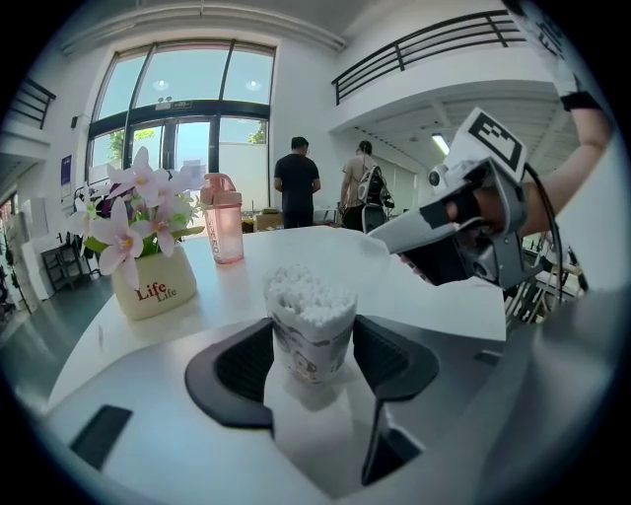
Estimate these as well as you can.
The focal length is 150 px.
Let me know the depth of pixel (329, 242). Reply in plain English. From the viewpoint of this photo, pixel (329, 242) is 47cm away.
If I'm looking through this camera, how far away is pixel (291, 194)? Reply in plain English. Relative to the camera, pixel (291, 194) sits at a depth of 149cm.
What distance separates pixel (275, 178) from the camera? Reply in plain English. Pixel (275, 178) appears at a camera distance of 144cm.
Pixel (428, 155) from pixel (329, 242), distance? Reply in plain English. As the crow flies, pixel (428, 155) to pixel (329, 242) is 516cm.
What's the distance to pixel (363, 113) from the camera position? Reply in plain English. The depth of pixel (363, 113) is 180cm.
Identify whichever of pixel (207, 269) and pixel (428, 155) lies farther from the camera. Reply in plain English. Of pixel (207, 269) and pixel (428, 155), the camera is farther from pixel (428, 155).
